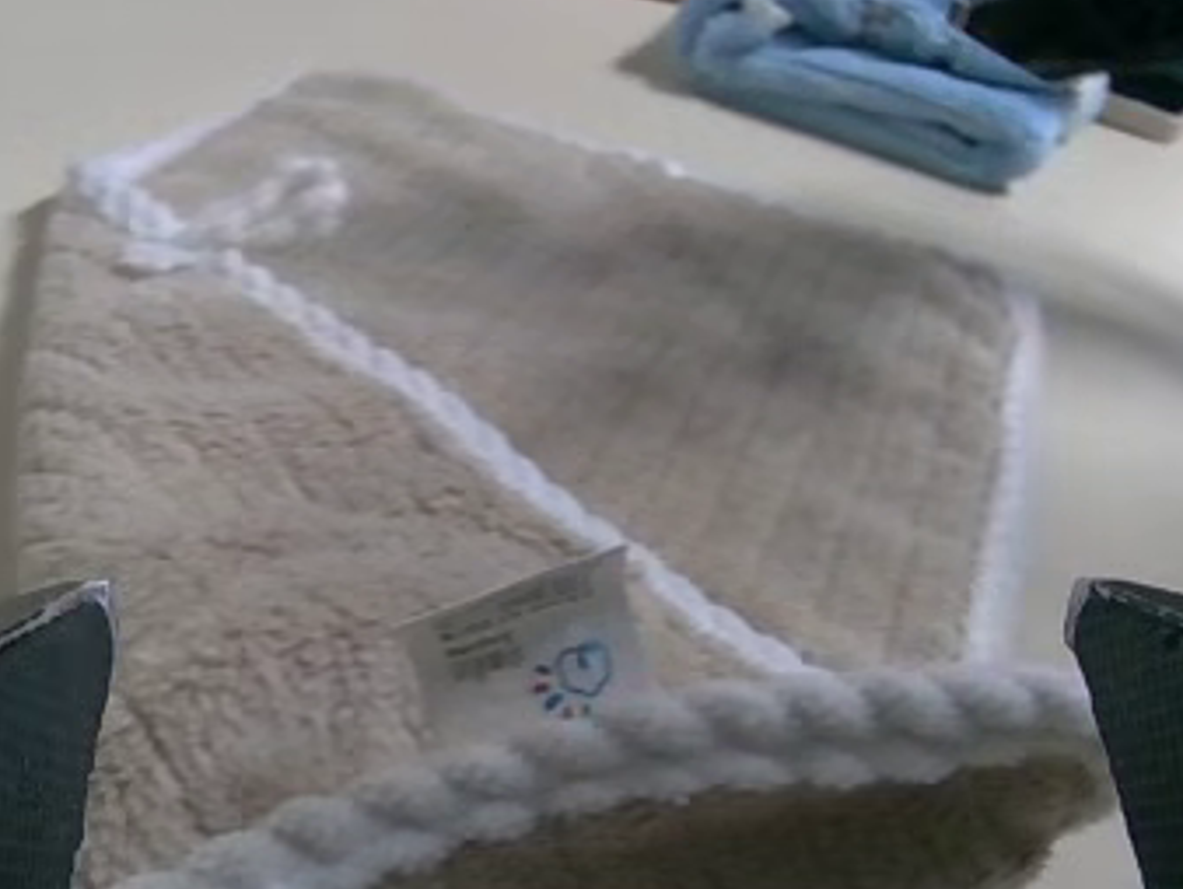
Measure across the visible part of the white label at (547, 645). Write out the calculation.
Actual size ~ 2.6 cm
Edge pixels: (416, 679), (633, 623)
Apparent size = sqrt((633 - 416)**2 + (679 - 623)**2) = 224 px
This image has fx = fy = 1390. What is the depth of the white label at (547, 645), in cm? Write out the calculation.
Distance = focal length * actual size / apparent size = 1390 * 2.6 / 224 = 16.1 cm
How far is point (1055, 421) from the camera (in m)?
0.316
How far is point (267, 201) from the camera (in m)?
0.341
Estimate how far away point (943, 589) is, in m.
0.246
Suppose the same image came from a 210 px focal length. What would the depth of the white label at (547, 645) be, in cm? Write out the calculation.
Distance = focal length * actual size / apparent size = 210 * 2.6 / 224 = 2.4 cm
